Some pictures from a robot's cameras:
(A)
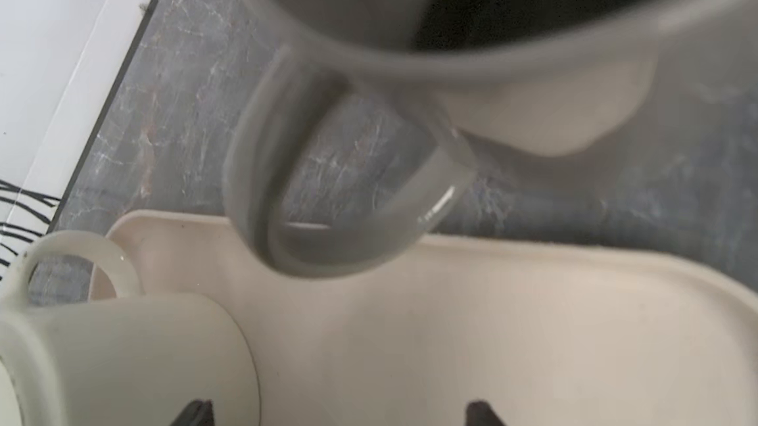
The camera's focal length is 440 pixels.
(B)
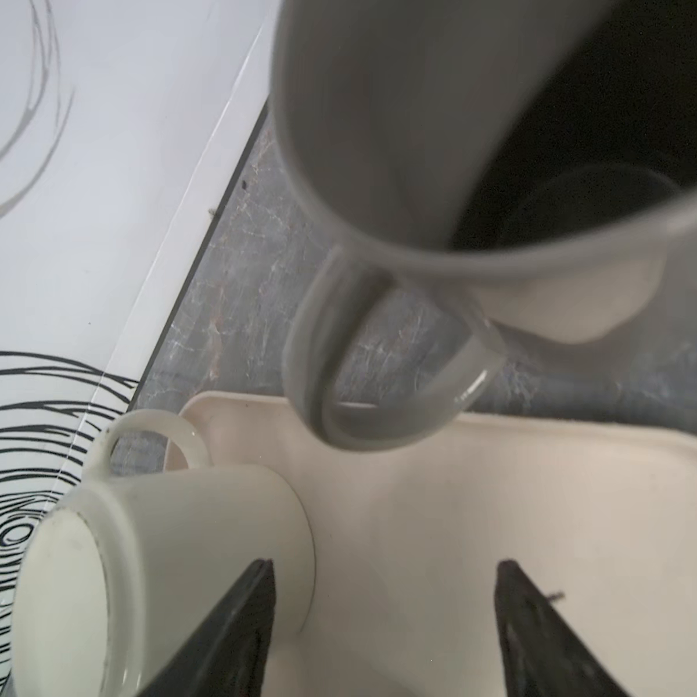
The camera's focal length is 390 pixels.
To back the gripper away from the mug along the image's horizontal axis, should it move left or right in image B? right
